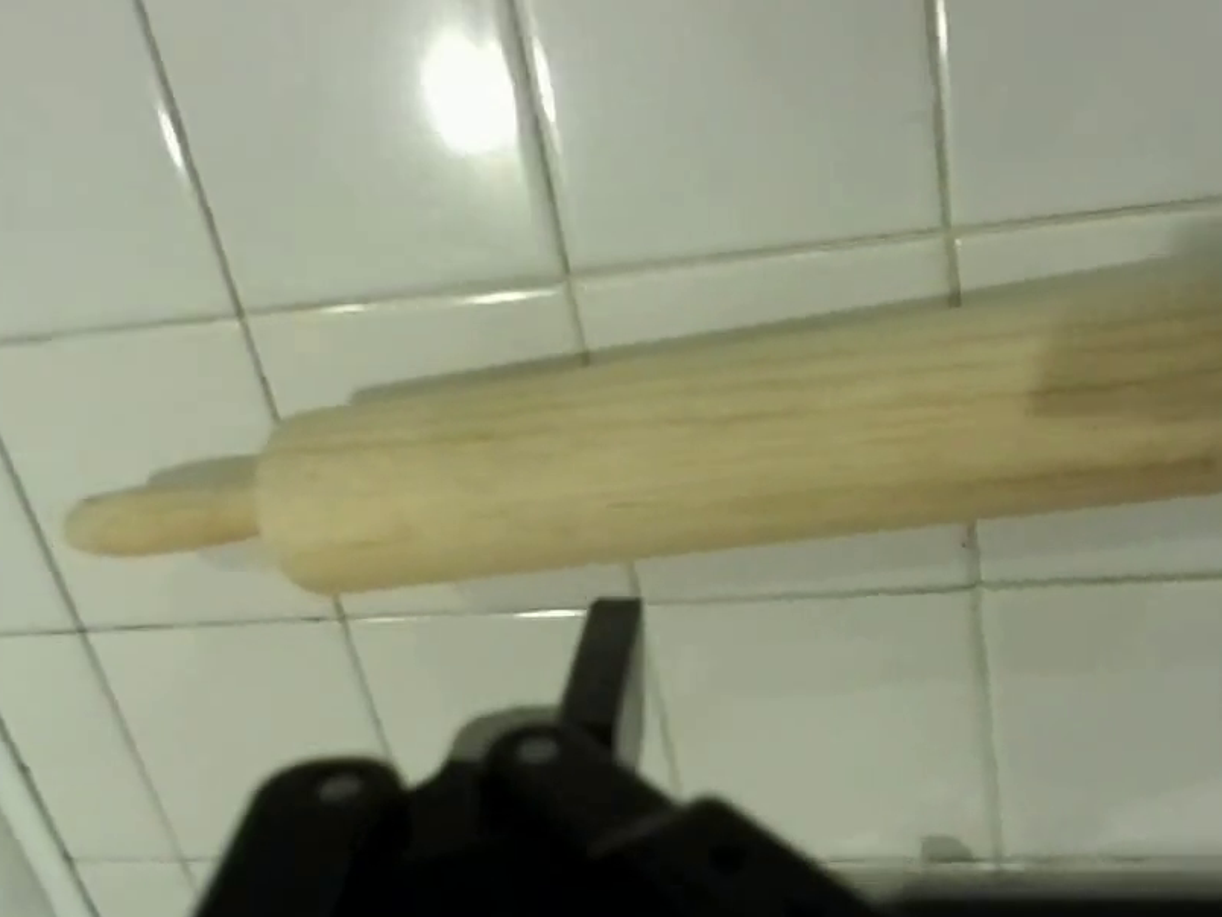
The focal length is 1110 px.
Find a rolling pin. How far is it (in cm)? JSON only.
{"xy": [1079, 391], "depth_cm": 26.7}
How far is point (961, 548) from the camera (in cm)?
34.9
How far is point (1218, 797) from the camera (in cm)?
37.1
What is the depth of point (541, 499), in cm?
30.1
